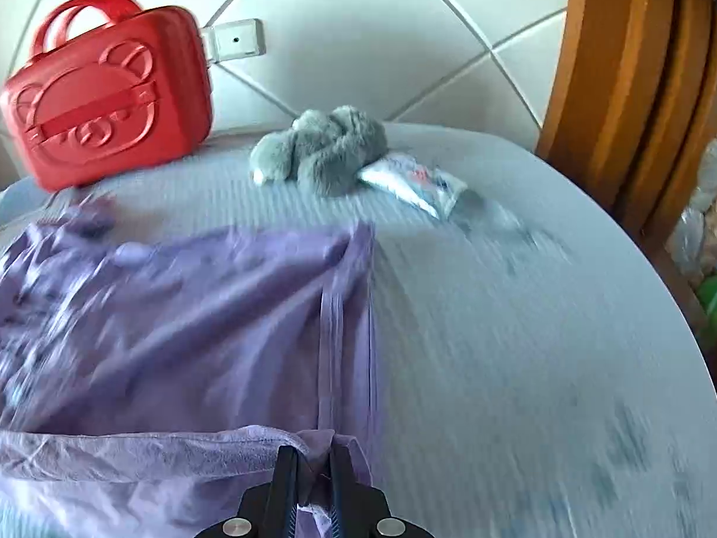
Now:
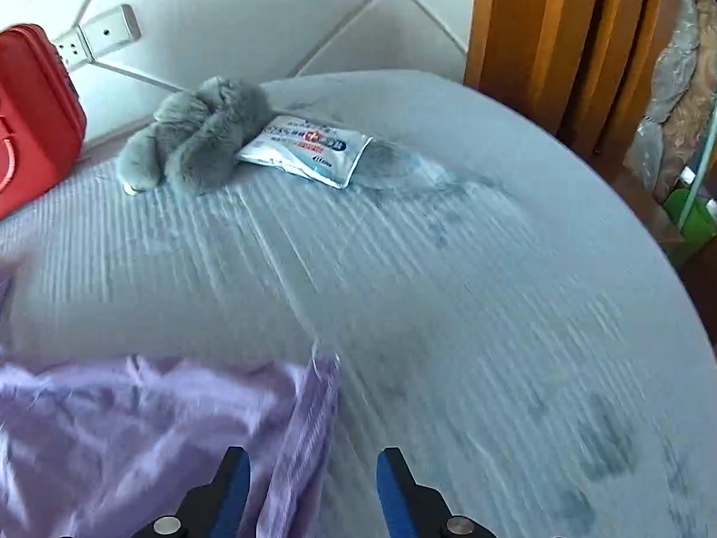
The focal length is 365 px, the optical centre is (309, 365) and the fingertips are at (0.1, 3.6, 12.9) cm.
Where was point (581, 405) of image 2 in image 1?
[609, 407]
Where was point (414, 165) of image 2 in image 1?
[496, 213]
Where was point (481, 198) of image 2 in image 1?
[545, 247]
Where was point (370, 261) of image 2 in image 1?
[459, 275]
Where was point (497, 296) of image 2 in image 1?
[550, 318]
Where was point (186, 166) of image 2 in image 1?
[318, 170]
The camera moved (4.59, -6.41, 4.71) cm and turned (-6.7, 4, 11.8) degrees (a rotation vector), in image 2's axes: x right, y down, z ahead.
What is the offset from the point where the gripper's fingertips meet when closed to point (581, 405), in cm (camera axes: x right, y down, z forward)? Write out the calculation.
In image 1: (609, 407)
Lens distortion: too large to triangulate
Depth ≈ 18.1 cm
Right of the camera ≈ 17.0 cm
Down from the camera ≈ 2.5 cm
Offset = (right, down, depth) − fingertips = (17.0, 2.5, 18.1) − (0.1, 3.6, 12.9) = (16.9, -1.1, 5.2) cm
Would closing now pinch that exact spot? no
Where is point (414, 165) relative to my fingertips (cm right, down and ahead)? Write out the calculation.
In image 1: (496, 213)
Lens distortion: too large to triangulate
Depth ≈ 27.1 cm
Right of the camera ≈ 9.1 cm
Down from the camera ≈ -17.2 cm
Offset = (right, down, depth) − fingertips = (9.1, -17.2, 27.1) − (0.1, 3.6, 12.9) = (9.0, -20.8, 14.2) cm
Would closing now pinch that exact spot? no
